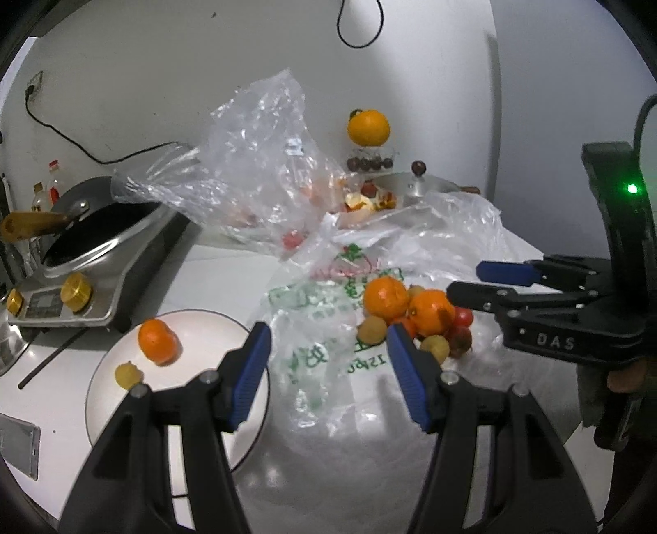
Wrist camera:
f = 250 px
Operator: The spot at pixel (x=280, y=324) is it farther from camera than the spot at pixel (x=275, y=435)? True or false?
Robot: true
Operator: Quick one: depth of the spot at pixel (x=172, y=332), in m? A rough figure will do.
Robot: 0.20 m
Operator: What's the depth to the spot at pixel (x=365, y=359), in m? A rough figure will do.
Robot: 0.20 m
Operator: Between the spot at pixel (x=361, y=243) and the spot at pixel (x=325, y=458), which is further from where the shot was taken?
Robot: the spot at pixel (x=361, y=243)
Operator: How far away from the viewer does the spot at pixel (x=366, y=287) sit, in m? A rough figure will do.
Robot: 0.23 m
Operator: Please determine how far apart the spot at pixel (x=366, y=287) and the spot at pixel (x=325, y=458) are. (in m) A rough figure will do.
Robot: 0.15 m
